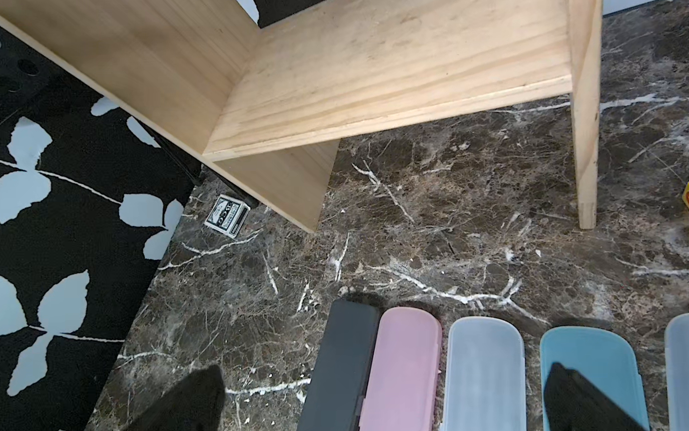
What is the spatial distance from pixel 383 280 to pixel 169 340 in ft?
1.392

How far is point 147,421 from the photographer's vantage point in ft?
0.261

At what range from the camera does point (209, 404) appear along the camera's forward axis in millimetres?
97

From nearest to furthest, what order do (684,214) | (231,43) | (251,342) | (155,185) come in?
(684,214) < (231,43) < (251,342) < (155,185)

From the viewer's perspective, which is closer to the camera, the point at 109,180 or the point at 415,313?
the point at 415,313

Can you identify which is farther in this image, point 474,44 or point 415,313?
point 415,313

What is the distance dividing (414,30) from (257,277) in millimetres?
441

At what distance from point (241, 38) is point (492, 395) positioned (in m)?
0.486

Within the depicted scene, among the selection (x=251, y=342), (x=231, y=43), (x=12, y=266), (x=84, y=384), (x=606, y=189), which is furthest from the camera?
(x=84, y=384)

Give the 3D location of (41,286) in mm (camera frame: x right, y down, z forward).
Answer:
(-526, 112, 657)

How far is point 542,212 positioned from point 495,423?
211 mm

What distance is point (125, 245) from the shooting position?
2.499ft

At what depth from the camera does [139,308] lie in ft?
2.429

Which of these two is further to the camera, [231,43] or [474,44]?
[231,43]

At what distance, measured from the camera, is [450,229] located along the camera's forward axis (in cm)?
42.6

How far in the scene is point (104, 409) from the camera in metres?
0.659

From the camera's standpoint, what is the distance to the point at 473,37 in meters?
0.243

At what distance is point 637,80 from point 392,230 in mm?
353

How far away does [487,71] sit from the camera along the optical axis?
0.223m

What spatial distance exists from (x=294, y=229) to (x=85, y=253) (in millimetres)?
429

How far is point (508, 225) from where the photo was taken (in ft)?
1.268

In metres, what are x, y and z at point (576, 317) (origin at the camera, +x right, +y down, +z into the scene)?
(0.228, 0.093, 0.314)

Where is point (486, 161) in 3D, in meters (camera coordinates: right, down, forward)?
(0.194, -0.068, 0.435)
